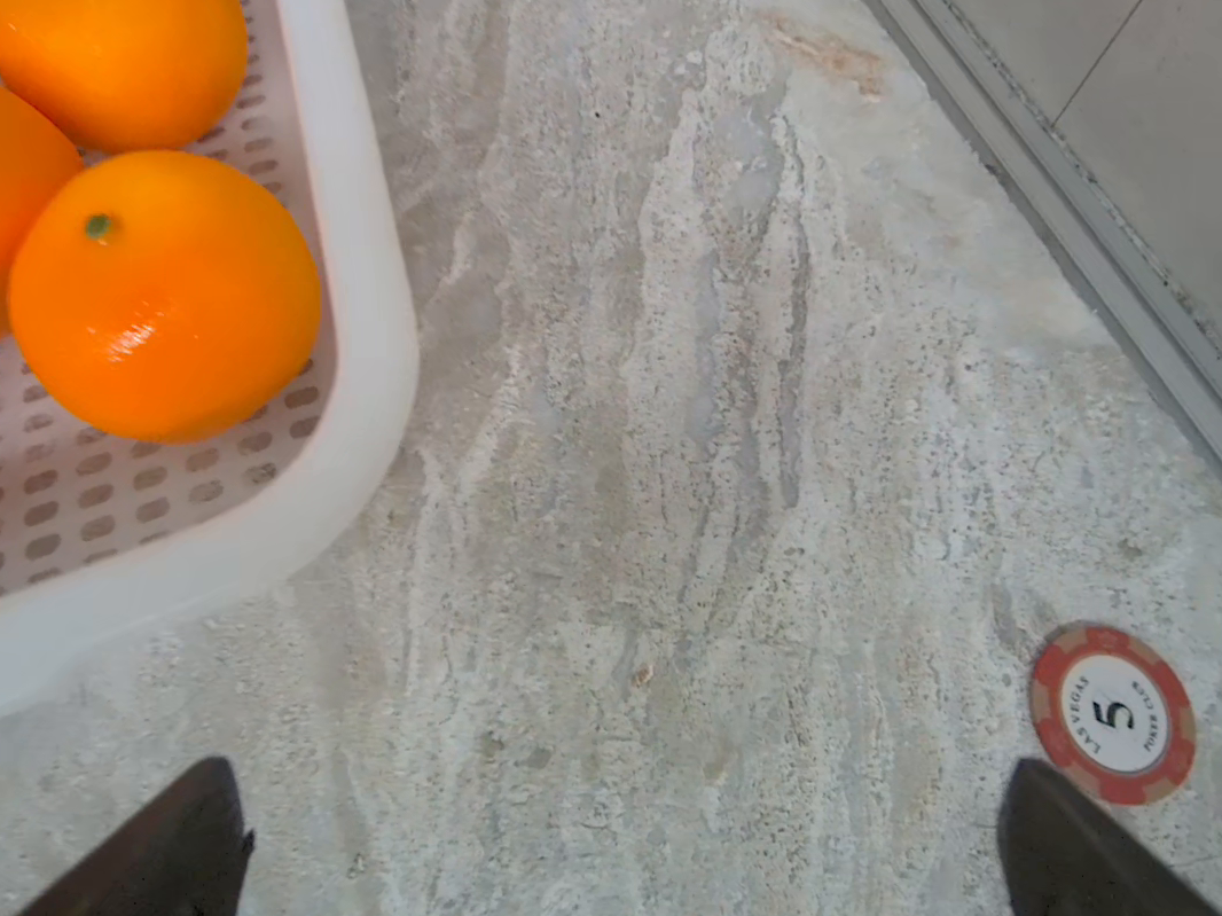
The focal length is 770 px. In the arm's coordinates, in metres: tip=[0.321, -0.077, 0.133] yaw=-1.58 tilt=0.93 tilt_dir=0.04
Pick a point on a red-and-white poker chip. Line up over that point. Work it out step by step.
Red-and-white poker chip: at (1110, 715)
Spot straight below the gripper: (639, 782)
Gap right in the picture: about 0.125 m
Gap up in the picture: about 0.015 m
Picture right, in the arm's axes = (cos(yaw), sin(yaw)) = (cos(-1.58), sin(-1.58)) = (-0.009, -1.000)
Picture up, in the arm's axes = (-sin(yaw), cos(yaw)) = (1.000, -0.009)
Move = gap right * picture right + gap up * picture up = 0.125 * (-0.009, -1.000) + 0.015 * (1.000, -0.009) = (0.014, -0.125) m
Target = tip + move = (0.321, -0.077) + (0.014, -0.125) = (0.335, -0.202) m
Distance to move = sqrt(0.014^2 + (-0.125)^2) = 0.126 m
Already lined up (within 0.02 m)? 0.126 >= 0.02, so no
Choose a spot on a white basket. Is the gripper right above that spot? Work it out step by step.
White basket: at (365, 222)
Spot straight below the gripper: (639, 782)
Gap right in the picture: about -0.048 m
Gap up in the picture: about 0.087 m
Picture right, in the arm's axes = (cos(yaw), sin(yaw)) = (cos(-1.58), sin(-1.58)) = (-0.009, -1.000)
Picture up, in the arm's axes = (-sin(yaw), cos(yaw)) = (1.000, -0.009)
Move = gap right * picture right + gap up * picture up = -0.048 * (-0.009, -1.000) + 0.087 * (1.000, -0.009) = (0.087, 0.047) m
Target = tip + move = (0.321, -0.077) + (0.087, 0.047) = (0.408, -0.030) m
Distance to move = sqrt(0.087^2 + 0.047^2) = 0.099 m
Lined up (within 0.02 m)? 0.099 >= 0.02, so no
